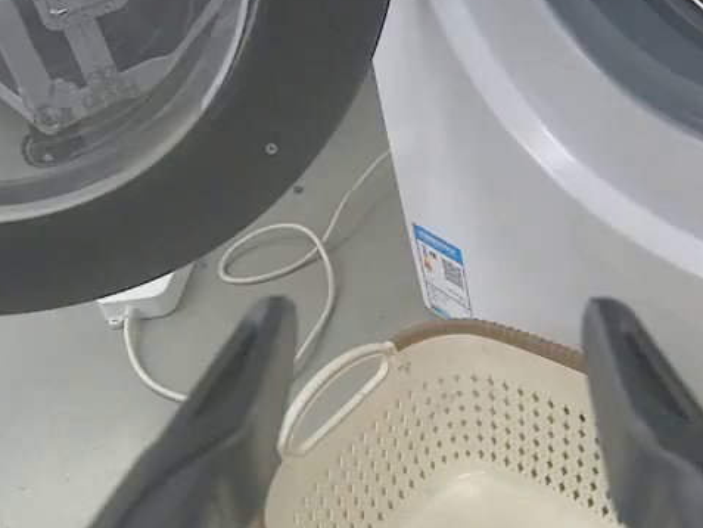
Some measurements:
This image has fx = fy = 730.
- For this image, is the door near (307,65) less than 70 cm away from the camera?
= Yes.
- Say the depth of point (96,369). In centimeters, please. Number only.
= 85.0
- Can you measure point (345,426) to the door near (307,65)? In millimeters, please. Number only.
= 252
